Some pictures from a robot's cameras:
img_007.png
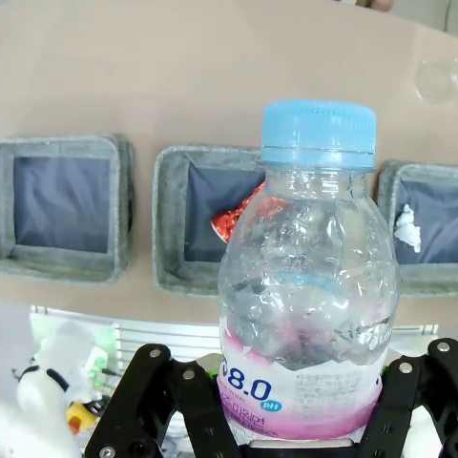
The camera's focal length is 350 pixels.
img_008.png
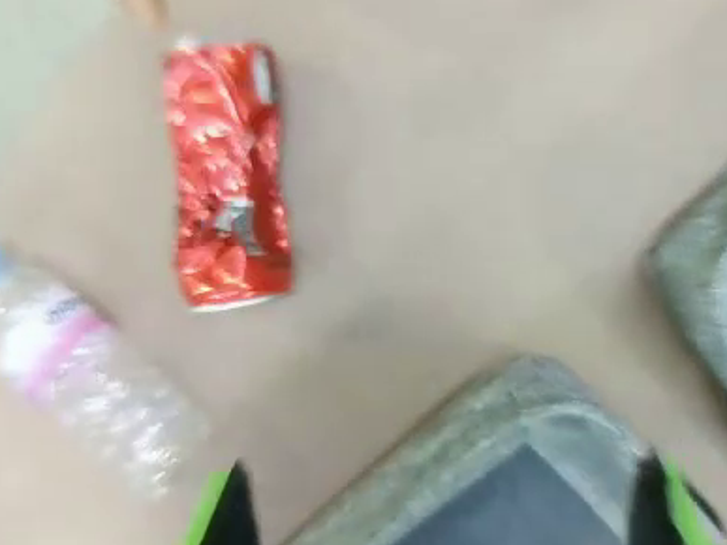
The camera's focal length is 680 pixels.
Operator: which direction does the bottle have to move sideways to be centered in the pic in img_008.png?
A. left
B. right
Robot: B.
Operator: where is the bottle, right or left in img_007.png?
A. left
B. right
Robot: B.
